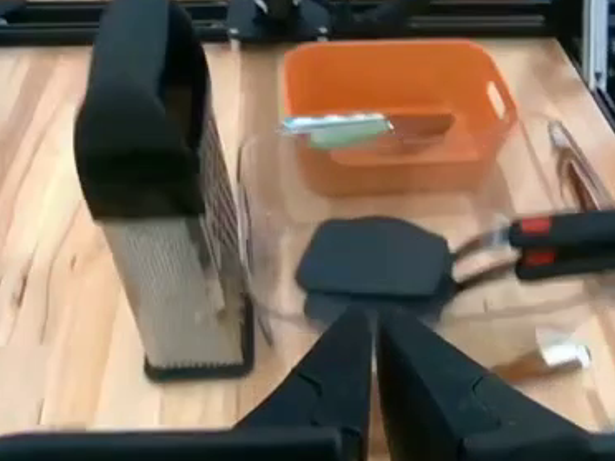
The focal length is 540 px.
Seen from the camera, the spot at (262, 390) lies at a depth of 38.6 cm.
Seen from the camera, the spot at (25, 385) lies at a depth of 39.0 cm.
Seen from the camera, the spot at (280, 213) lies at a depth of 49.2 cm.
Seen from the camera, the spot at (506, 286) lies at a depth of 44.1 cm.
Seen from the camera, the spot at (28, 294) lies at a depth of 44.0 cm.
Seen from the camera, the spot at (465, 369) lies at a depth of 7.5 cm.
